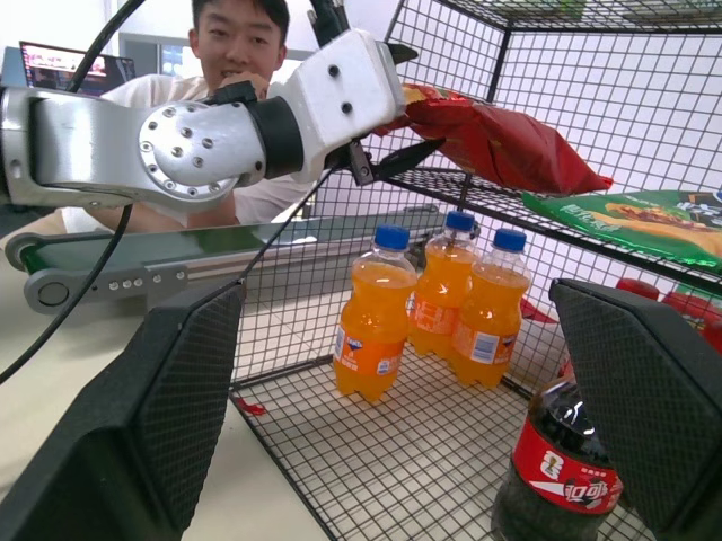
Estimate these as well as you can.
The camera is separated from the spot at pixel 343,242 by 625 mm.
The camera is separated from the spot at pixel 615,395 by 77 mm.
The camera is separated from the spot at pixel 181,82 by 838 mm.
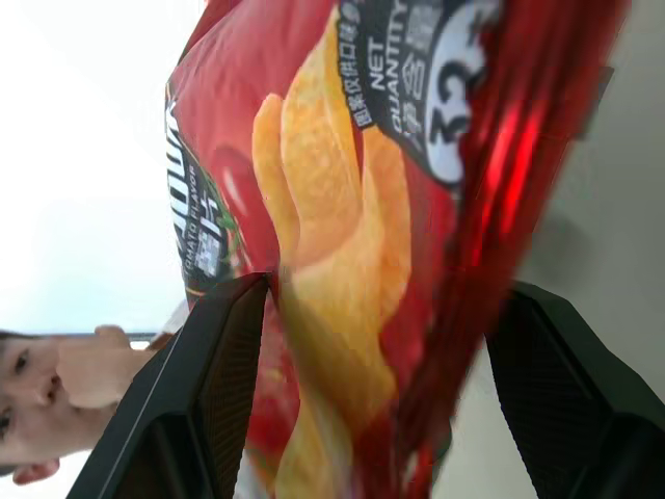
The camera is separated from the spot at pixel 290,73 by 81 mm.
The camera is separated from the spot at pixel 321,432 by 91 mm.
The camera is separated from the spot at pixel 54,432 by 414 mm.
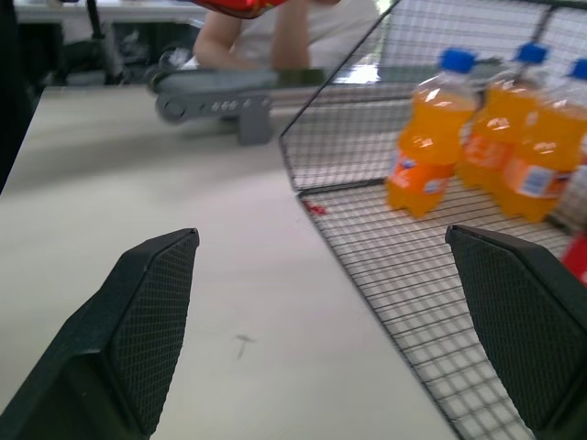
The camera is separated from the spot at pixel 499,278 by 78 mm.
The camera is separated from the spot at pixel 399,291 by 296 mm.
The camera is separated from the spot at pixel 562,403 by 62 mm.
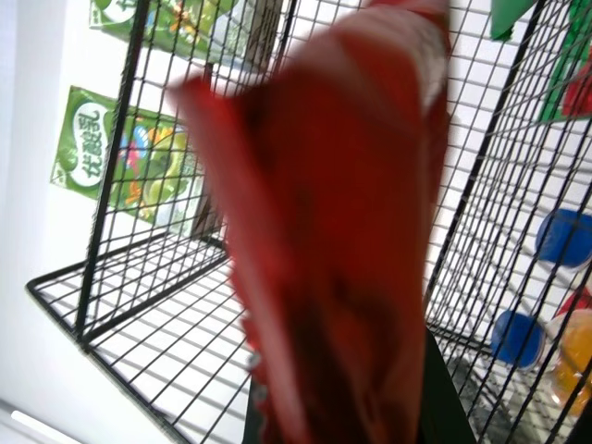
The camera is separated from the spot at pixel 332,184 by 69 mm.
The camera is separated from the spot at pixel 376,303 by 68 mm.
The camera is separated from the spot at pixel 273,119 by 69 mm.
